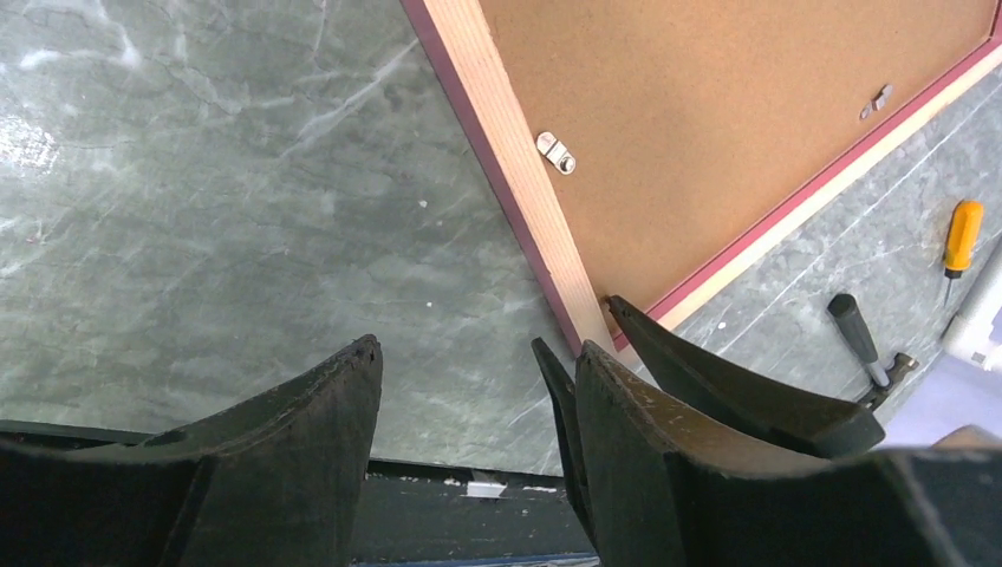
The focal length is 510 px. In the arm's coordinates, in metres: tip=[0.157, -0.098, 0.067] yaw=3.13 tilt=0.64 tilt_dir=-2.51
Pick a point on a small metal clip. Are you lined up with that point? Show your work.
Small metal clip: pixel (551, 147)
Going straight down, the gripper lands at: (401, 261)
Offset right in the picture: about 0.059 m
Offset up in the picture: about 0.040 m
Picture right, in the arm's axes = (cos(yaw), sin(yaw)) = (cos(3.13), sin(3.13)) = (-1.000, 0.012)
Picture up, in the arm's axes = (-sin(yaw), cos(yaw)) = (-0.012, -1.000)
Move = offset right * picture right + offset up * picture up = 0.059 * (-1.000, 0.012) + 0.040 * (-0.012, -1.000) = (-0.059, -0.039) m
Target = tip + move = (0.157, -0.098) + (-0.059, -0.039) = (0.098, -0.137) m
Length of the move = sqrt((-0.059)^2 + (-0.039)^2) = 0.071 m
Lined up (within 0.02 m)? 0.071 >= 0.02, so no
